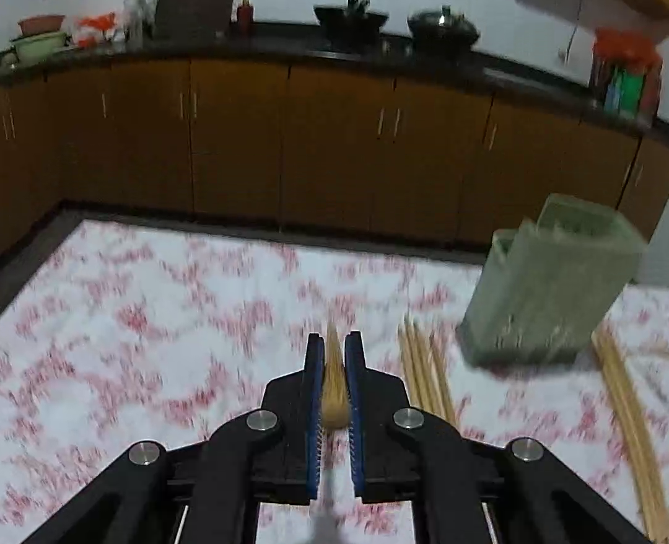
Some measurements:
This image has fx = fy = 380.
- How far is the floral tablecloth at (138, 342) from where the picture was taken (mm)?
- 290mm.
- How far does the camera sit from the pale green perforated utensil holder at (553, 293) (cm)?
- 26.6cm.
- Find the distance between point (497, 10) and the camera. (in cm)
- 145.5cm.
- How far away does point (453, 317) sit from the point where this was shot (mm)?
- 367mm.
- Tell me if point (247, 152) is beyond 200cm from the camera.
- Nope.
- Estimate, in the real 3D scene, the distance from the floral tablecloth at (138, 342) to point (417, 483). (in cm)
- 28.7cm.
